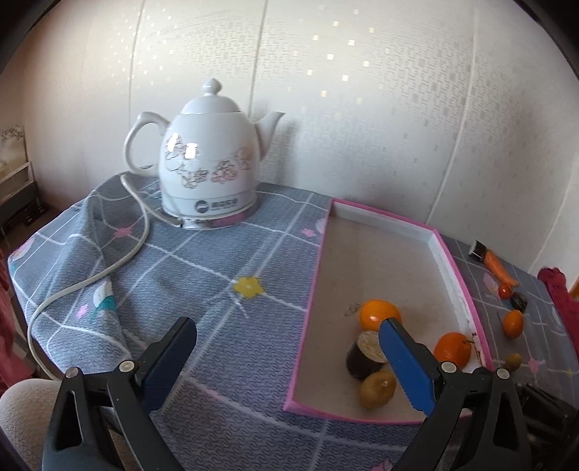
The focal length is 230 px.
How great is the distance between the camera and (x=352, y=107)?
0.335m

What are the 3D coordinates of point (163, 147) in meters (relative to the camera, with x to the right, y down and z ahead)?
(-0.160, -0.115, 0.237)

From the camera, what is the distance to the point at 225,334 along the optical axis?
0.524ft

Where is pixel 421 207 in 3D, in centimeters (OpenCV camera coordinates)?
(25.9, -5.9, 38.4)

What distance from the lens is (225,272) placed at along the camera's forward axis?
218 mm

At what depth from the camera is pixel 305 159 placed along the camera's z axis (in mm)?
409

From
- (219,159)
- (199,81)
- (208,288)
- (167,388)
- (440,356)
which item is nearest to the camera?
(167,388)

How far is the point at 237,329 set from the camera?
0.166 m

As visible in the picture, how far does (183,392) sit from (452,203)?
0.499m

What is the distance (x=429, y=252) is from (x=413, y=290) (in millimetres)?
114

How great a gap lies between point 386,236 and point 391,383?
244 mm

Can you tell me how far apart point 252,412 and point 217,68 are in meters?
0.531

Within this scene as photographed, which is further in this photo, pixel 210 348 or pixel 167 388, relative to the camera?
pixel 210 348

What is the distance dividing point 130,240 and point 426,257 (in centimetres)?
42.1

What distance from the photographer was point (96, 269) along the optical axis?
0.173 meters

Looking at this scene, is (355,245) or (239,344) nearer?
(239,344)

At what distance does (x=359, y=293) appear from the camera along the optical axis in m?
0.219

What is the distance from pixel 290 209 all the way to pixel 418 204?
0.253 meters

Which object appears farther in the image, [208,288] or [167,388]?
[208,288]

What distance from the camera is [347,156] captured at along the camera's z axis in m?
0.383

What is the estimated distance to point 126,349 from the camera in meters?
0.113

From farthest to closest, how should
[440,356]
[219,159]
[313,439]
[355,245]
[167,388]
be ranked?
[355,245] > [219,159] > [440,356] > [313,439] > [167,388]

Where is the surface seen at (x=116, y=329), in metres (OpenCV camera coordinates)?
(-0.134, 0.069, 0.124)
